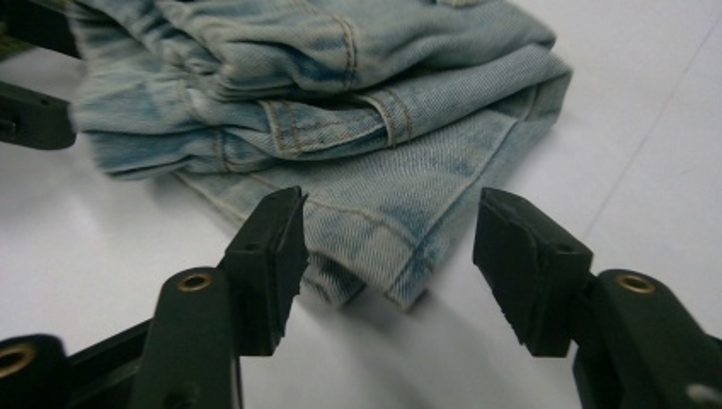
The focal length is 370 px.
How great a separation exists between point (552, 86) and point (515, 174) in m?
0.041

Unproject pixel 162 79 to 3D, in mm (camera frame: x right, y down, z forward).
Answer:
(-71, -45, 132)

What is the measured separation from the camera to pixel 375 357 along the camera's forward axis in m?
0.112

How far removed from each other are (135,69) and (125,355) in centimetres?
12.4

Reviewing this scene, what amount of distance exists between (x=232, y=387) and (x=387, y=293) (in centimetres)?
7.1

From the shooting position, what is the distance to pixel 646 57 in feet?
0.645

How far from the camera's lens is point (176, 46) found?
0.135 metres

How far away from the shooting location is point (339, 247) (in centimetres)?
11.8

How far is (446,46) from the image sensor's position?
0.142 metres

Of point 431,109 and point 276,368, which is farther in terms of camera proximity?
point 431,109

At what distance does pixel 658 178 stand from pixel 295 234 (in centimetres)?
14.8

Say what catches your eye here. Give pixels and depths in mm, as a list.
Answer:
- denim (383, 247): 116 mm

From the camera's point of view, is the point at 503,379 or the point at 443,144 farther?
the point at 443,144

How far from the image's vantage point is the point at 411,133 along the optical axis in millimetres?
138

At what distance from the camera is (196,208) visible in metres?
0.151

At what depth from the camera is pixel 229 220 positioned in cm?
14.5

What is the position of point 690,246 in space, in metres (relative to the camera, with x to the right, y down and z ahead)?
(0.115, 0.015, 0.128)

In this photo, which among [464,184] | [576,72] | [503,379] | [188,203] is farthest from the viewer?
[576,72]
